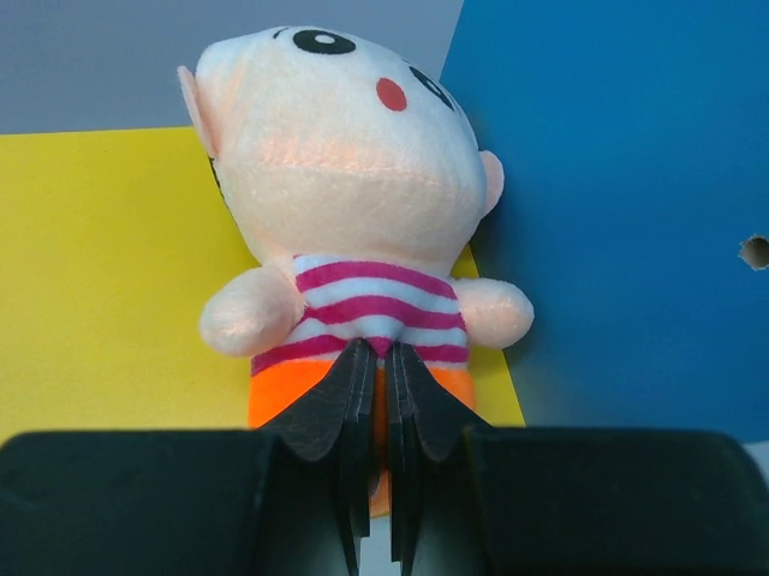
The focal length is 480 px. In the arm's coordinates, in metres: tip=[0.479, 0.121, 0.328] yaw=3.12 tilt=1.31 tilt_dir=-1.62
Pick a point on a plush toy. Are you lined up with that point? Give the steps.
Plush toy: at (358, 186)
Spot straight below the gripper: (372, 345)
Gap right in the picture ≈ -0.008 m
Gap up in the picture ≈ 0.041 m
Picture right, in the arm's axes = (cos(yaw), sin(yaw)) = (cos(3.12), sin(3.12)) = (-1.000, 0.022)
Picture up, in the arm's axes = (-sin(yaw), cos(yaw)) = (-0.022, -1.000)
Move = gap right × picture right + gap up × picture up = -0.008 × (-1.000, 0.022) + 0.041 × (-0.022, -1.000) = (0.007, -0.041) m
Goal = tip + move = (0.479, 0.121) + (0.007, -0.041) = (0.486, 0.080) m
Length of the move = √(0.007² + (-0.041)²) = 0.042 m
Lined up (within 0.02 m)? 0.042 ≥ 0.02, so no
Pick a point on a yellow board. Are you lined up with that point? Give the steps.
Yellow board: at (121, 240)
Spot straight below the gripper: (372, 345)
Gap right in the picture ≈ -0.109 m
Gap up in the picture ≈ 0.064 m
Picture right, in the arm's axes = (cos(yaw), sin(yaw)) = (cos(3.12), sin(3.12)) = (-1.000, 0.022)
Picture up, in the arm's axes = (-sin(yaw), cos(yaw)) = (-0.022, -1.000)
Move = gap right × picture right + gap up × picture up = -0.109 × (-1.000, 0.022) + 0.064 × (-0.022, -1.000) = (0.108, -0.066) m
Goal = tip + move = (0.479, 0.121) + (0.108, -0.066) = (0.587, 0.055) m
Length of the move = √(0.108² + (-0.066)²) = 0.127 m
Lined up (within 0.02 m)? 0.127 ≥ 0.02, so no
